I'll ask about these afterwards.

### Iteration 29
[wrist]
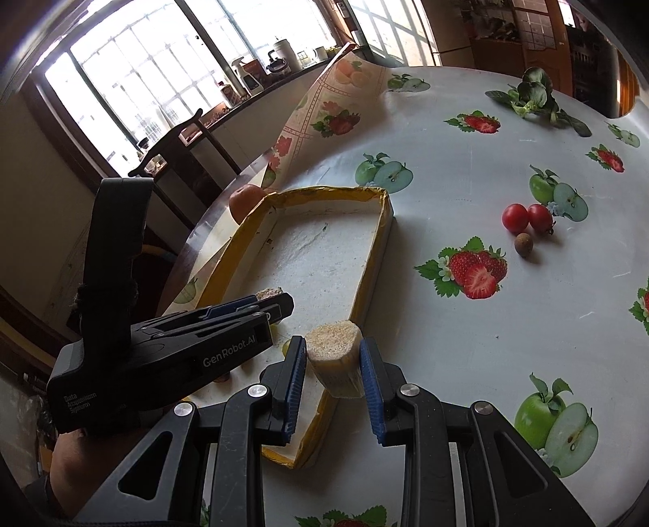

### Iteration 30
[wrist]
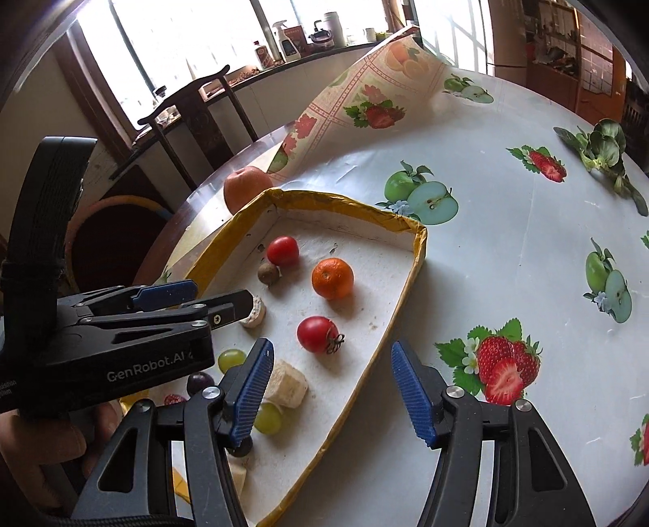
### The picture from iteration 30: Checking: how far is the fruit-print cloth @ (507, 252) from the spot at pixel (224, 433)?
10.1 in

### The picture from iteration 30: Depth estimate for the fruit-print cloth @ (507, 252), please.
7.8 in

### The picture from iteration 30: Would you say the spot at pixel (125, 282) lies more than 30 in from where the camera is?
yes

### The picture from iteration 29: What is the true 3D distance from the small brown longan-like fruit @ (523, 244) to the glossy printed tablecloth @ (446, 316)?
4.2 in

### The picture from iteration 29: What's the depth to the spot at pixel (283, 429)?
2.6 in

